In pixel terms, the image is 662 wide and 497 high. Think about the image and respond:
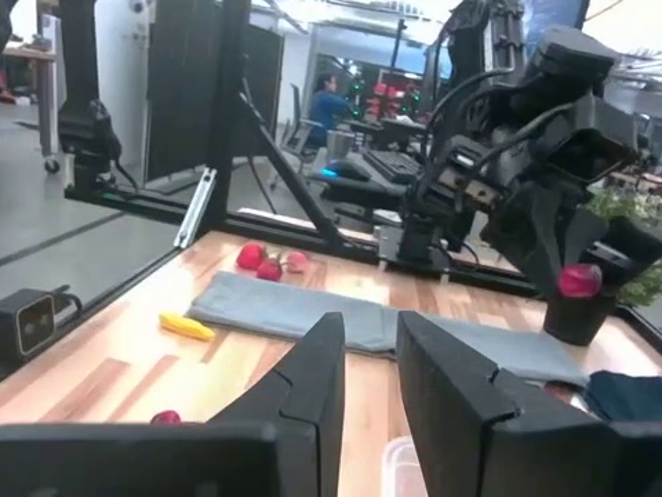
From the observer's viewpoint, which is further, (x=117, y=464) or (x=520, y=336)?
(x=520, y=336)

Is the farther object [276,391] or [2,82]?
[2,82]

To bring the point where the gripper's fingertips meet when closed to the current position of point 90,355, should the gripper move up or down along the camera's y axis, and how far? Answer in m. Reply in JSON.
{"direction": "down", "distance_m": 0.080}

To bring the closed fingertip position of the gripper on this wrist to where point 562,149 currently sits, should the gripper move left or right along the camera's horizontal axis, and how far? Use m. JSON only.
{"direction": "right", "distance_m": 0.158}

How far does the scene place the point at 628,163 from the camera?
313mm

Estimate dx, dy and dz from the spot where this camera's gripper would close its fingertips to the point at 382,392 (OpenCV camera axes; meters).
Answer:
(0.041, 0.123, 0.330)

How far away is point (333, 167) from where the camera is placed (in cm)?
117.5

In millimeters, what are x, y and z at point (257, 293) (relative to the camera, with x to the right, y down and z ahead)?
(-94, 57, 569)

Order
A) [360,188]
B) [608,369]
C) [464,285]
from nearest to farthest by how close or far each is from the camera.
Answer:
[608,369]
[464,285]
[360,188]

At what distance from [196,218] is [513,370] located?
513 mm

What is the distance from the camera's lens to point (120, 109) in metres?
3.74

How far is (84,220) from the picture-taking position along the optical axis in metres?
3.00

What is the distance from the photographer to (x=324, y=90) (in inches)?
172.34

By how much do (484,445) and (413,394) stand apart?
0.03 m

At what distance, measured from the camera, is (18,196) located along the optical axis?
3180mm

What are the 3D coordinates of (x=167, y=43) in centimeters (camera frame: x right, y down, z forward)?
(-130.2, -162.8, 351.9)

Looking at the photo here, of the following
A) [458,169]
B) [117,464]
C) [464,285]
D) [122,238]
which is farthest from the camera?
[122,238]

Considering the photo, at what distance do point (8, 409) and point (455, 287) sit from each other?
0.61 m

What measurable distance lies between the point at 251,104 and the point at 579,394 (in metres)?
0.63

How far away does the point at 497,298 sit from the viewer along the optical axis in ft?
2.40

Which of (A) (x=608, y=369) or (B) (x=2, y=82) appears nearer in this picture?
(A) (x=608, y=369)

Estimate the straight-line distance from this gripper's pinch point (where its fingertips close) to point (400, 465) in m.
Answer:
0.22

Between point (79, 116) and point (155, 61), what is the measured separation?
128.02 inches

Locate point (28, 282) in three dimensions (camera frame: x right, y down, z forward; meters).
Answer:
(-1.462, 0.163, 2.123)

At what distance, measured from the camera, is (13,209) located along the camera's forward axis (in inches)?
115.72

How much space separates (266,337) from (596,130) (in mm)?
364

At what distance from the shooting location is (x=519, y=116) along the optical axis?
40.7 centimetres
